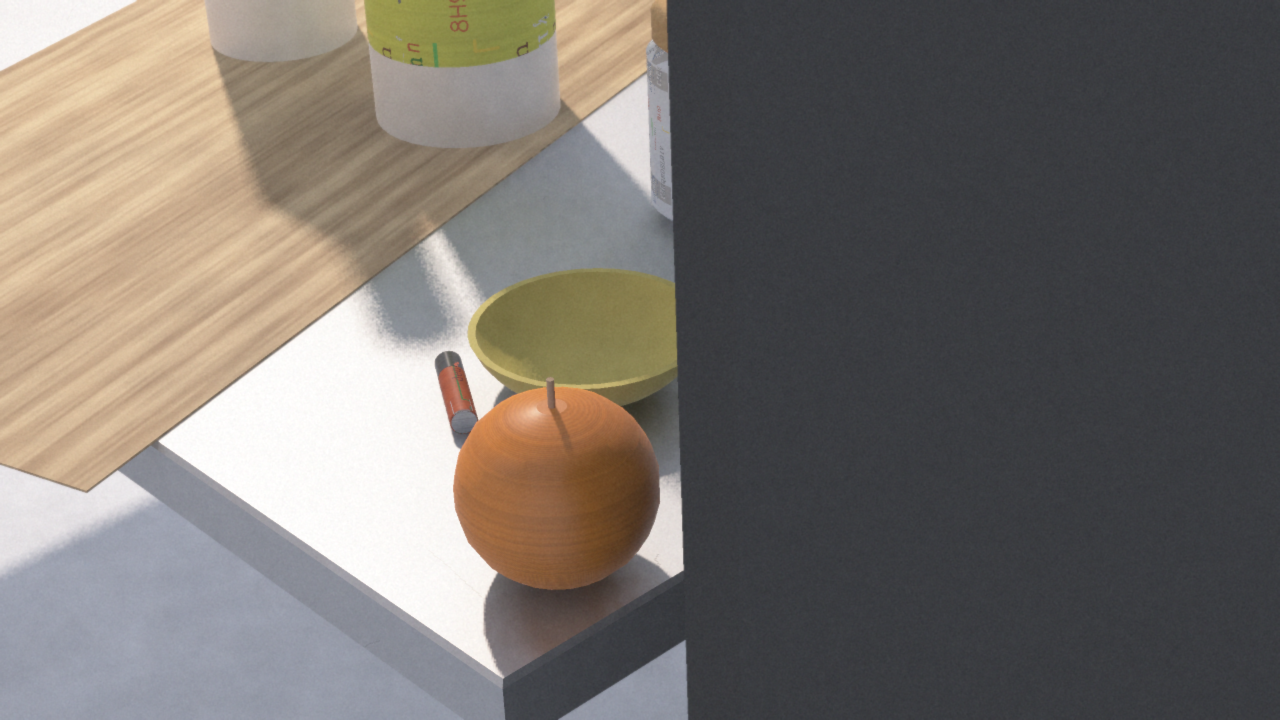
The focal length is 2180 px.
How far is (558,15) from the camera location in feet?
3.734

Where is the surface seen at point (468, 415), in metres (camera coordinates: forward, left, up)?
(0.791, 0.062, -0.020)

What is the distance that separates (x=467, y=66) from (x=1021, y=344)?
1.469 feet

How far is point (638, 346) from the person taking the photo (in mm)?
836

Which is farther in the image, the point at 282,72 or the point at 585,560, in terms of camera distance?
the point at 282,72

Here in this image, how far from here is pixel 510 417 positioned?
0.691 meters

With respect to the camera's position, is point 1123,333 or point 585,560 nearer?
point 1123,333

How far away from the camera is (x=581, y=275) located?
849mm

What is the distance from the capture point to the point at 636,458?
2.262 feet

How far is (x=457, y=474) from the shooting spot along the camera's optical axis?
0.698 meters

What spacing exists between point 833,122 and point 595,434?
0.207 meters

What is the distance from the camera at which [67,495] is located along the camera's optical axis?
1870 millimetres

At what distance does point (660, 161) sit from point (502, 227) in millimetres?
75

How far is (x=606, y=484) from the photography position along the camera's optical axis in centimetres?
67.9

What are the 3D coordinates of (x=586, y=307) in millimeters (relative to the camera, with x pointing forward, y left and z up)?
(849, 21, 20)

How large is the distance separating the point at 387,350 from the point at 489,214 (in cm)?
11.9

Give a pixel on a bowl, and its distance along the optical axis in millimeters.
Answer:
(581, 333), 845 millimeters

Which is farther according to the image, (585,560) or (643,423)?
(643,423)
